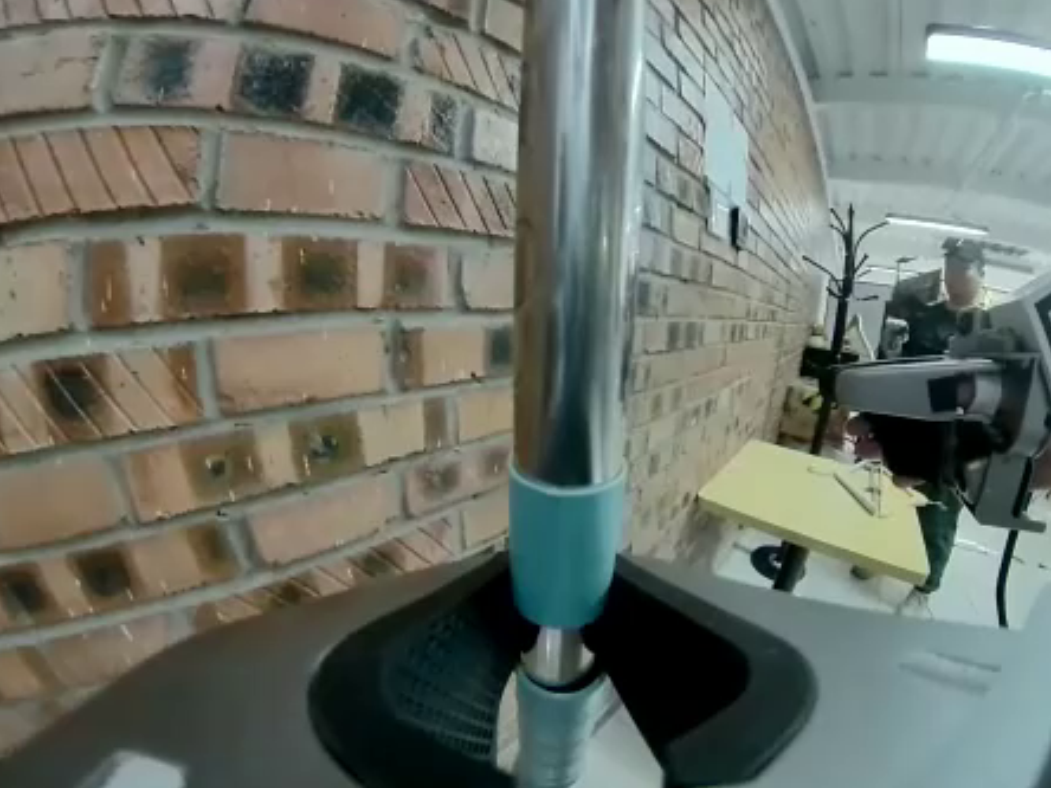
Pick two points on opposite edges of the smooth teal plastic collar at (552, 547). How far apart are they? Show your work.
True size ≈ 2.4 cm
Edges: (510, 545), (616, 551)
Apparent size = √((616 - 510)² + (551 - 545)²) = 106 px
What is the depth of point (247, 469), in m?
0.190
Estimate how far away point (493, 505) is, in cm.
36.3
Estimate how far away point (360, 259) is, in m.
0.220
